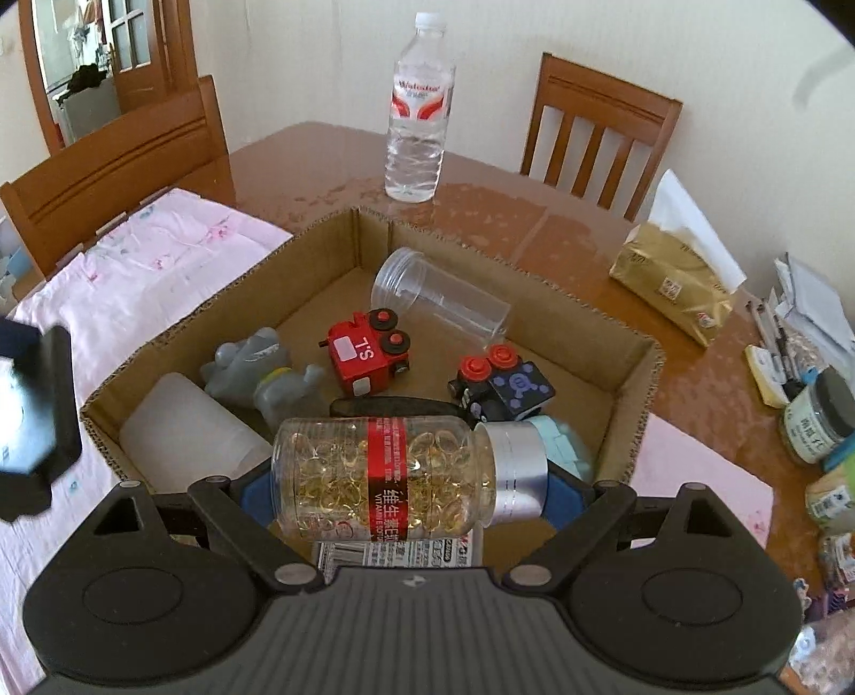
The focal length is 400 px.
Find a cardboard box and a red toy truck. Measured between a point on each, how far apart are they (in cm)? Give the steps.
Cardboard box: pixel (604, 368), depth ≈ 26.0 cm
Red toy truck: pixel (366, 346), depth ≈ 24.4 cm
Offset across the image ≈ 16.4 cm
Depth offset = 26.0 − 24.4 = 1.6 cm
Total distance = √(offset across the image² + depth offset²) = √(16.4² + 1.6²) = 16.5 cm
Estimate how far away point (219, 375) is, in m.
0.208
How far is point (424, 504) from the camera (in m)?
0.111
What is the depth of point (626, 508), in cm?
7.5
